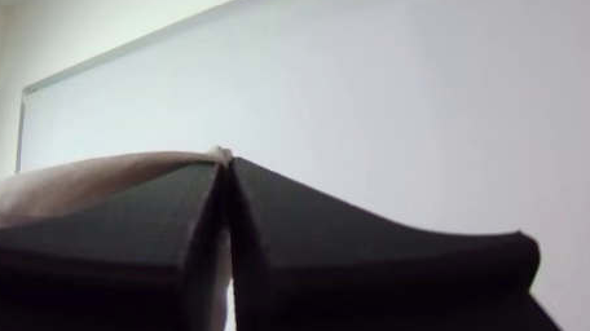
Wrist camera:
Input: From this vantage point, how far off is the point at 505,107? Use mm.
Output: The point at 505,107 sits 681 millimeters from the camera.
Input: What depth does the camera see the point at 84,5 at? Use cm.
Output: From the viewpoint of this photo, the point at 84,5 is 119.4 centimeters away.
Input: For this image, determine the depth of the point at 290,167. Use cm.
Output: The point at 290,167 is at a depth of 83.8 centimeters.
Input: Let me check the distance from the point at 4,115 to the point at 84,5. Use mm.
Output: The estimated distance from the point at 84,5 to the point at 4,115 is 526 millimeters.
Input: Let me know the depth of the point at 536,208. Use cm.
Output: The point at 536,208 is at a depth of 64.7 centimeters.
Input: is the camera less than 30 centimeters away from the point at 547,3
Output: No.
